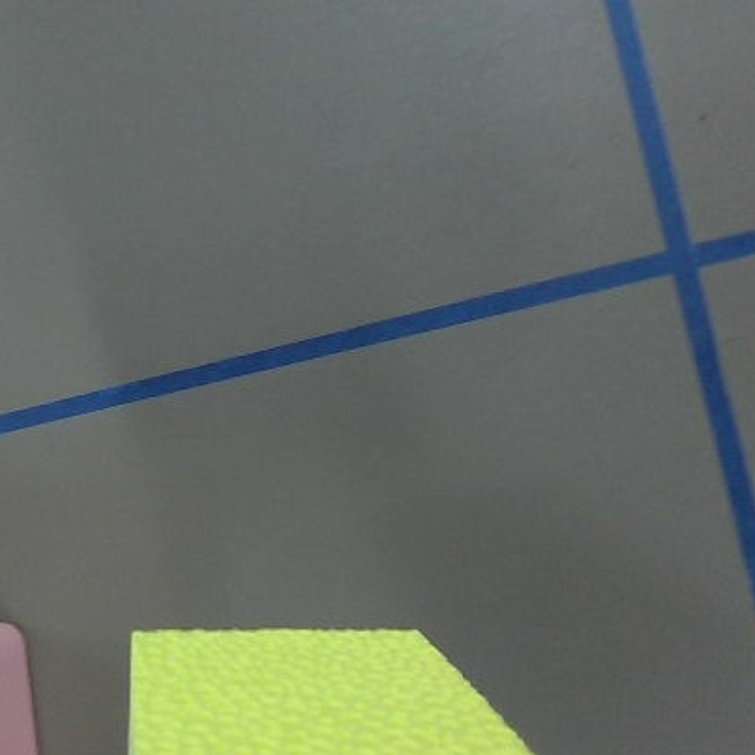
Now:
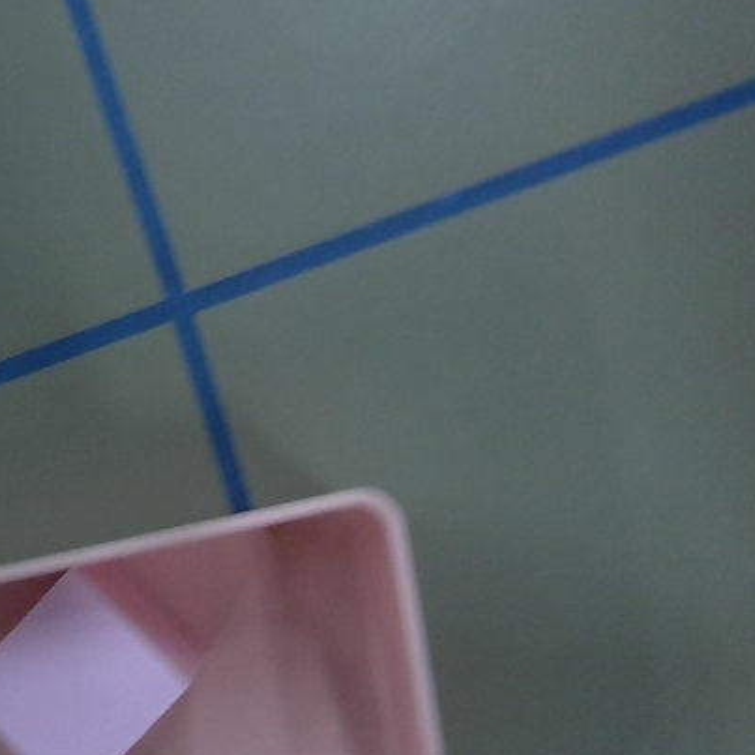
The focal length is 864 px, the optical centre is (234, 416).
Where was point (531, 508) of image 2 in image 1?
hidden
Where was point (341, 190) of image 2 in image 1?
[37, 365]
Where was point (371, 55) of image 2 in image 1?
[73, 248]
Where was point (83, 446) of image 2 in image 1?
out of view
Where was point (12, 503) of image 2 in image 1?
out of view
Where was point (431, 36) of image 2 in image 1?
[123, 236]
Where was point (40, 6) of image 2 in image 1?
out of view
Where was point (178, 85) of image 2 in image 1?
out of view
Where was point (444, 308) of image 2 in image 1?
[109, 480]
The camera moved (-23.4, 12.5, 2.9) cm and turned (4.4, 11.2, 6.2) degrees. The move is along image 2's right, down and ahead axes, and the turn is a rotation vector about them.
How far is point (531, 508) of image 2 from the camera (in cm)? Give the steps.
In image 1: hidden, so can't triangulate
Estimated depth ≈ 38.0 cm
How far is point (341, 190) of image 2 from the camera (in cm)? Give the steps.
In image 1: (37, 365)
Lens distortion: small
With the camera's turn undone = (37, 365) rotated by (-4.4, -11.2, -6.2) degrees = (-152, 463)
Parallax in x = -152 - 341 = -493 px
Pixels from centre = -152 - 234 = -386 px
Depth = (focal length × move right - pixels from centre × move ahead) / parallax = (864 × (-23.4) - (-386) × 2.9) / (-493) = (-20217.6 - (-1119.4)) / (-493) = -19098.2 / (-493) = 38.7 cm
